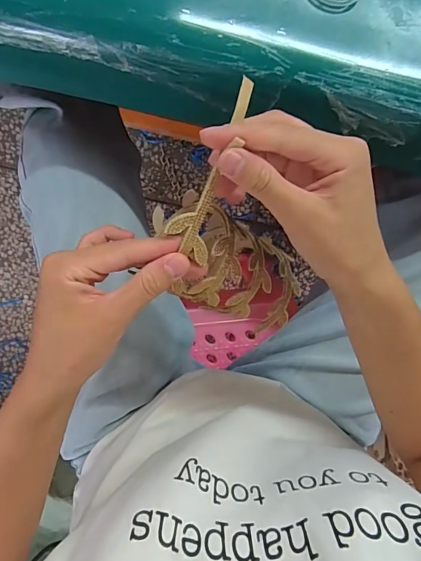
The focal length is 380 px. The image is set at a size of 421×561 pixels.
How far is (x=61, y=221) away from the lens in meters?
0.358

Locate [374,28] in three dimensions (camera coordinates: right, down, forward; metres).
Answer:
(0.114, -0.175, 0.266)

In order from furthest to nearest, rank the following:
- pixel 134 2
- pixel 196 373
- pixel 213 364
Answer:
pixel 213 364 → pixel 196 373 → pixel 134 2

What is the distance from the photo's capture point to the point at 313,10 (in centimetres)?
26.4

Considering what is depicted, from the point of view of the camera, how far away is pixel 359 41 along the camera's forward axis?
0.267 meters

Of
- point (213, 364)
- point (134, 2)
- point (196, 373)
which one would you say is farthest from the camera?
point (213, 364)

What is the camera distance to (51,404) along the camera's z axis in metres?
0.230

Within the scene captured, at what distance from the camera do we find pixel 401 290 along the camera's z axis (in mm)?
236

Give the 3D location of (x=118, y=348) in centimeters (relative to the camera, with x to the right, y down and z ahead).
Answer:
(-9.6, 7.1, 40.1)

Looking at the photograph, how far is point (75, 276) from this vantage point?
0.216 metres

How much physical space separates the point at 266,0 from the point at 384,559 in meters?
0.349

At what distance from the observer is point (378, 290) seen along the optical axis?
0.744ft

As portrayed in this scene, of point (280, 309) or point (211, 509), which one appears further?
point (280, 309)

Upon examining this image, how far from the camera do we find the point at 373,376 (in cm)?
29.5

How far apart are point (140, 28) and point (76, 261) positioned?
165 mm

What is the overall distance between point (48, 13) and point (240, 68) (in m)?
0.134

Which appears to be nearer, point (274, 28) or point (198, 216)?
point (198, 216)

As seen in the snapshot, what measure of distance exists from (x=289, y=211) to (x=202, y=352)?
15.78 inches

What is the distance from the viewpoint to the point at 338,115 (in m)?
0.282

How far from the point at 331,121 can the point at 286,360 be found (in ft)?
0.886

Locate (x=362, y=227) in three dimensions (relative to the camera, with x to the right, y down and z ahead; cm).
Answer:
(8.5, -3.0, 21.4)

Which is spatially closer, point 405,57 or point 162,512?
point 162,512

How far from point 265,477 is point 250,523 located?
0.045m
